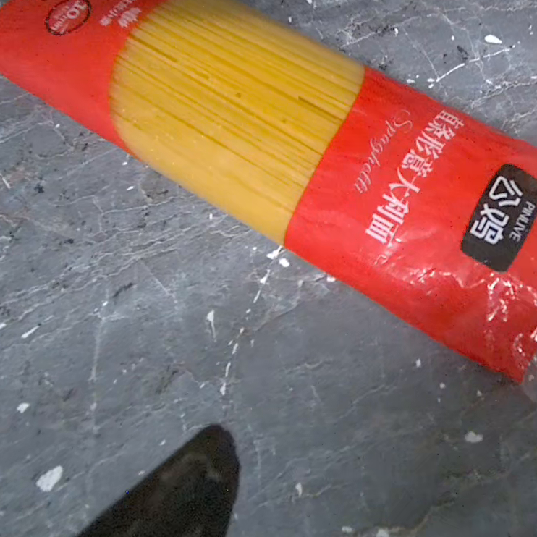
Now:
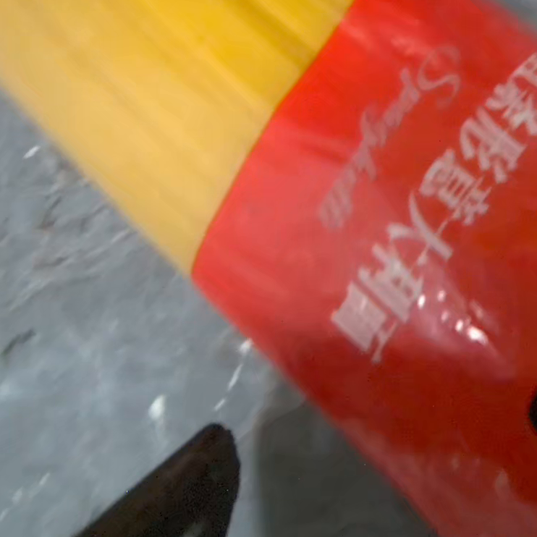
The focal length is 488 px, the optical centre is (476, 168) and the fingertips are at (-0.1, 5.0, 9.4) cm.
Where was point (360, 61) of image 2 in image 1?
[365, 120]
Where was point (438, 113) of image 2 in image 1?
[404, 135]
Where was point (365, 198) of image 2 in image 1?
[376, 175]
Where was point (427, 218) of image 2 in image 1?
[406, 177]
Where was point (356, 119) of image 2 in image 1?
[368, 143]
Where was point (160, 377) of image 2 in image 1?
[212, 300]
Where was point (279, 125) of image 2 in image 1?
[331, 151]
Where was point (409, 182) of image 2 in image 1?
[396, 165]
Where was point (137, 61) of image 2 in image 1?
[249, 136]
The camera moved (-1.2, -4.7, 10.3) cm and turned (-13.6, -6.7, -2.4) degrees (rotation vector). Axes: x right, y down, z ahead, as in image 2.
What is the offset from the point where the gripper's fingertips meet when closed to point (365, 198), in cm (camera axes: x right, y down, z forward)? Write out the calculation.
Match in image 1: (376, 175)
Lens distortion: small
With the camera's turn undone = (376, 175) rotated by (13.6, 6.7, 2.4) degrees = (435, 55)
Shift in y = 55 - 198 = -143 px
Pixels from centre = 55 - 168 = -113 px
Depth = (focal length * move down - pixels from centre * move ahead) / shift = (488 * (-4.7) - (-113) * 10.3) / (-143) = (-2293.6 - (-1163.9)) / (-143) = -1129.7 / (-143) = 7.9 cm
Right of the camera = (x - centre x) * depth / focal length = (365 - 476) * 7.9 / 488 = -1.8 cm
Down from the camera = (y - centre y) * depth / focal length = (198 - 168) * 7.9 / 488 = 0.5 cm
Offset = (right, down, depth) - fingertips = (-1.8, 0.5, 7.9) - (-0.1, 5.0, 9.4) = (-1.7, -4.5, -1.5) cm
Between the fingers? no
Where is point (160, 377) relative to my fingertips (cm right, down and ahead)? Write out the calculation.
Match in image 1: (212, 300)
Lens distortion: small
With the camera's turn undone = (212, 300) rotated by (13.6, 6.7, 2.4) degrees = (286, 168)
Shift in y = 168 - 377 = -209 px
Pixels from centre = 168 - 168 = 0 px
Depth = (focal length * move down - pixels from centre * move ahead) / shift = (488 * (-4.7) - 0 * 10.3) / (-209) = (-2293.6 - 0) / (-209) = -2293.6 / (-209) = 11.0 cm
Right of the camera ≈ -7.1 cm
Down from the camera ≈ 4.4 cm
Offset = (right, down, depth) - fingertips = (-7.1, 4.4, 11.0) - (-0.1, 5.0, 9.4) = (-7.0, -0.6, 1.6) cm
Between the fingers? no
